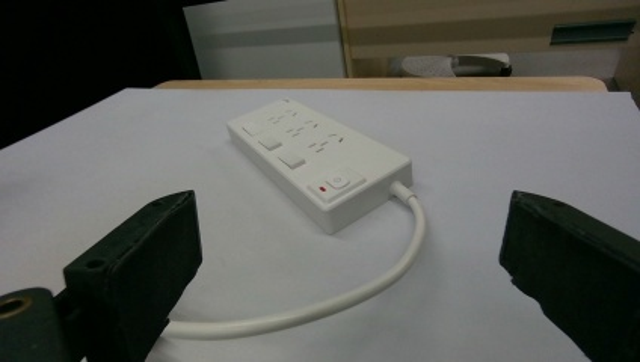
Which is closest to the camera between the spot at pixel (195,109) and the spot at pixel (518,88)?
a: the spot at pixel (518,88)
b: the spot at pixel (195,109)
a
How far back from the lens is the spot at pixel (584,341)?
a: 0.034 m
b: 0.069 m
b
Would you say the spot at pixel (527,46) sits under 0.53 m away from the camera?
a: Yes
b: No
b
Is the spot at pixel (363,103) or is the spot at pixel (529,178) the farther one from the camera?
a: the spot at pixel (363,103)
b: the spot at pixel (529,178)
a
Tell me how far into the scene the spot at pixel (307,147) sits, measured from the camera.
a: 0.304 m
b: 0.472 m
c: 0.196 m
a
